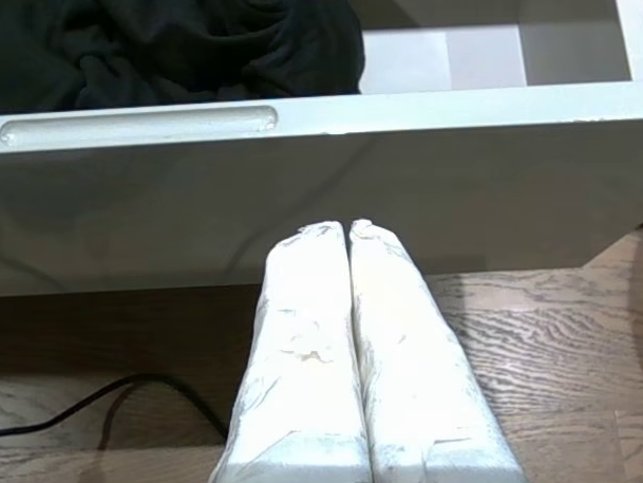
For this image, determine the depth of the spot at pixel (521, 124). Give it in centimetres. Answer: about 29.4 centimetres
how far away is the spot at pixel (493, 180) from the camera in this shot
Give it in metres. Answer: about 0.349 metres
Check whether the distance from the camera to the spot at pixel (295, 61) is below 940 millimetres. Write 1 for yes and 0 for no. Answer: 1
